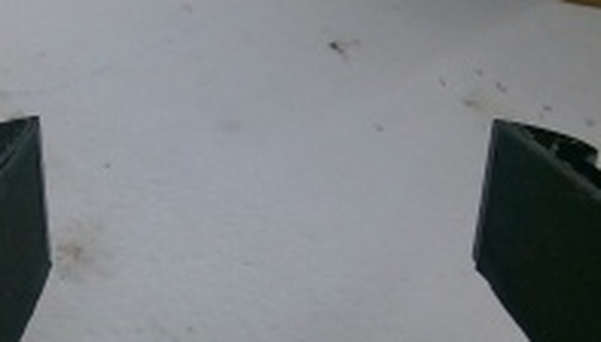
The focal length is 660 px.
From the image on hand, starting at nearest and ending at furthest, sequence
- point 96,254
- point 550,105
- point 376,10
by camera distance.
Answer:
1. point 96,254
2. point 550,105
3. point 376,10

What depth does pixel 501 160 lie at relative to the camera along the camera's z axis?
106 millimetres

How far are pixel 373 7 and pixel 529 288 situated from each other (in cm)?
20.2

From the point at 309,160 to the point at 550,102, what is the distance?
3.90 inches

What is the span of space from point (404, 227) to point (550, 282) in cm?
9.9

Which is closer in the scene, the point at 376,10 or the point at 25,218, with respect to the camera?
the point at 25,218

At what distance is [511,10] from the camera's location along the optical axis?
297mm

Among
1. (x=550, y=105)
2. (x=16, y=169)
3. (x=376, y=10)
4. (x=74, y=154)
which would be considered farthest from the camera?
(x=376, y=10)

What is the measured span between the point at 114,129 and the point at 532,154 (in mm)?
137

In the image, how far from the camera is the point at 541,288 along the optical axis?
0.096 m

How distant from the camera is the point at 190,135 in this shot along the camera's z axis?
20.5 cm

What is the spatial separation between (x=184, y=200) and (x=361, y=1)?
139 millimetres

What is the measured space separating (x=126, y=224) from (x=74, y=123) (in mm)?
45

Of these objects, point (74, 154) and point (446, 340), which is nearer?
point (446, 340)

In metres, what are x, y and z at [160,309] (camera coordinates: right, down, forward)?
(-0.034, 0.034, 0.158)

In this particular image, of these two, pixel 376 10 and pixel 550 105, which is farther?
pixel 376 10

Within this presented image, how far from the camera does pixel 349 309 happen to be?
169 millimetres

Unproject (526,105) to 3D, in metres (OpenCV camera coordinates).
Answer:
(0.079, -0.023, 0.248)

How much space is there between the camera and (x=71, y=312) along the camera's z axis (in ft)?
0.503

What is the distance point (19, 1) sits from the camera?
0.800 ft

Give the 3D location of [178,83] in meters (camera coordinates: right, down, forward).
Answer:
(-0.042, -0.030, 0.224)

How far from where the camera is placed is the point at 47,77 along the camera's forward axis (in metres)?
0.214

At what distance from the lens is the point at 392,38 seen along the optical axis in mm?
266
